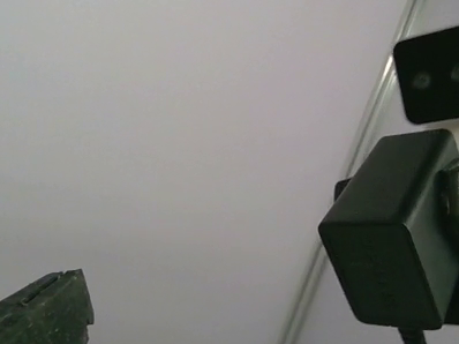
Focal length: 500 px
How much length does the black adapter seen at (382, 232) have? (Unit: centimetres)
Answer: around 5.5 cm
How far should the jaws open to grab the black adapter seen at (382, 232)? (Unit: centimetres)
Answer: around 3.3 cm
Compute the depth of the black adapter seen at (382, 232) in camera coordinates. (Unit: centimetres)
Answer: around 12.2 cm
